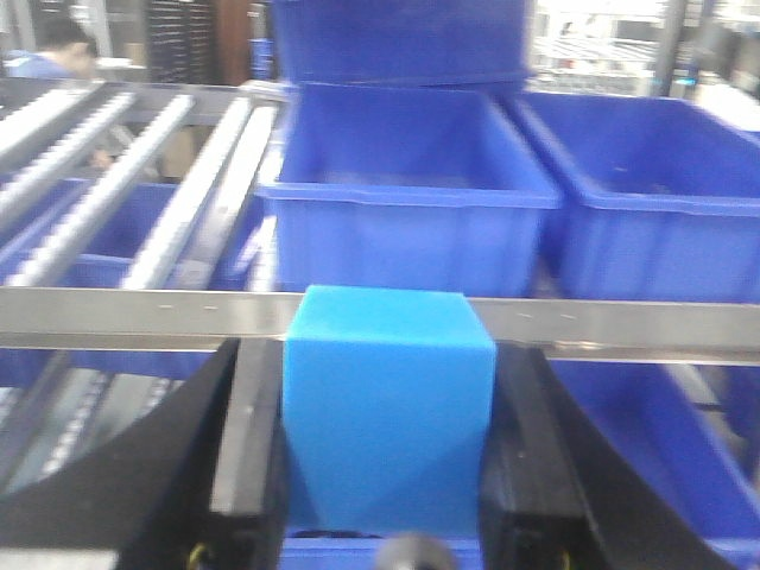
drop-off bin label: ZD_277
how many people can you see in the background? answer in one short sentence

there is one person in the background.

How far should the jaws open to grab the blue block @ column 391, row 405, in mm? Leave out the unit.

36

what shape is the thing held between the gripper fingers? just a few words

a block with rounded corners

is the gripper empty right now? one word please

no

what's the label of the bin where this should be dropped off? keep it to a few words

ZD_277

